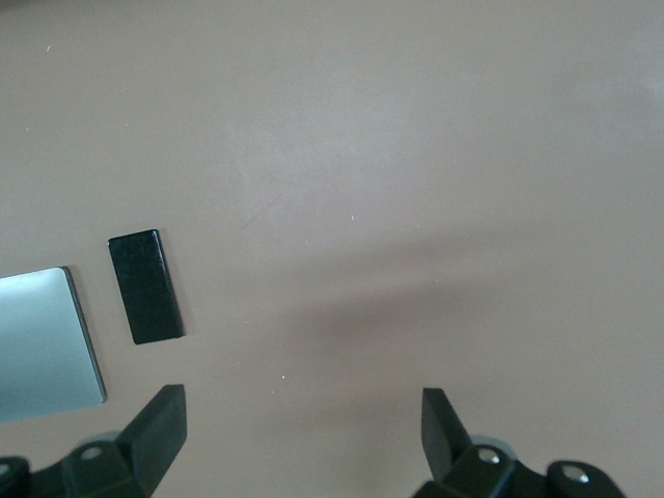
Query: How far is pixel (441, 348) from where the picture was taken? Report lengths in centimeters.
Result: 56.5 cm
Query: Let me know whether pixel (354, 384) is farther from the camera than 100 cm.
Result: no
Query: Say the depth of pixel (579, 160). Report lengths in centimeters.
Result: 52.4 cm
